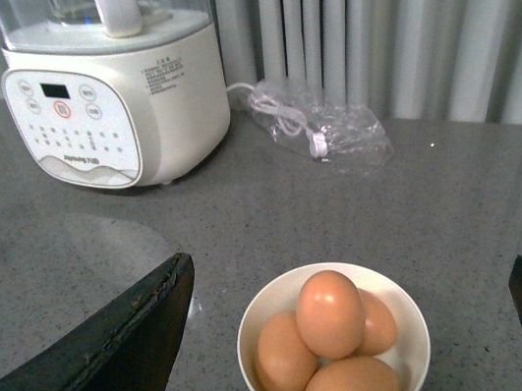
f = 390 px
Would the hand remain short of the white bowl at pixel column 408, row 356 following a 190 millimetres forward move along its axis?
no

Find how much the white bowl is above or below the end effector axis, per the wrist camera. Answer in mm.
158 millimetres down

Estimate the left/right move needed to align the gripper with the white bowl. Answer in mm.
53 millimetres to the right

